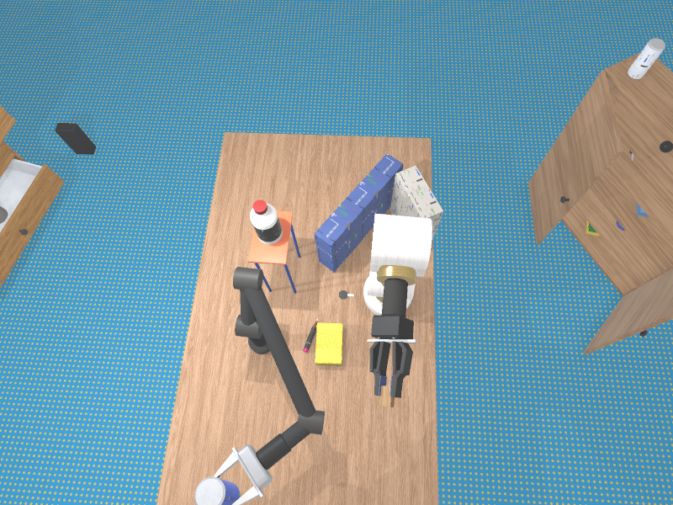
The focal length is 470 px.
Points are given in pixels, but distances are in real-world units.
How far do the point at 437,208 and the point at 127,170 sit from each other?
1.86m

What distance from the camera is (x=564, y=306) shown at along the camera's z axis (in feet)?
6.88

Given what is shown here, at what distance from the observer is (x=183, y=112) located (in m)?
2.58

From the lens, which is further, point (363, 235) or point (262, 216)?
point (363, 235)

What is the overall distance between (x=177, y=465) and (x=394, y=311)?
0.71m

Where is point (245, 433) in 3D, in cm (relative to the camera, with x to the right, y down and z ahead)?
(-23.5, 46.7, 121.6)

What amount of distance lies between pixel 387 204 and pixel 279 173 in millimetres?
369

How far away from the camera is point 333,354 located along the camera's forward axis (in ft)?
4.11

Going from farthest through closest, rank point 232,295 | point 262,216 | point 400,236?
point 232,295
point 262,216
point 400,236

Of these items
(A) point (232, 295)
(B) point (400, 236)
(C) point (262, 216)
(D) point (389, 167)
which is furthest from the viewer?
(A) point (232, 295)

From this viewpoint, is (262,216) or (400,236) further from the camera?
(262,216)

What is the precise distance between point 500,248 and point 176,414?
5.260 feet

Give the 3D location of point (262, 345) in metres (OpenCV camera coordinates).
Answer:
(-0.198, 0.248, 1.256)

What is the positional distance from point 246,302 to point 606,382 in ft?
5.42

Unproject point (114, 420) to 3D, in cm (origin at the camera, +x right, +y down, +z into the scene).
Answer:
(-92.7, 70.2, 197.3)

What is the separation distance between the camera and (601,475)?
6.018 feet

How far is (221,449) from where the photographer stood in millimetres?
1203

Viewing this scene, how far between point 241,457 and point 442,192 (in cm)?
167.0

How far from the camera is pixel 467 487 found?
183.3cm

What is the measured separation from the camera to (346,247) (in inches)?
52.00

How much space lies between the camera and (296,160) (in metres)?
1.53

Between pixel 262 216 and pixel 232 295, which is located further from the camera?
pixel 232 295

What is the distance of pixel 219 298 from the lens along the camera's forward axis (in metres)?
1.36
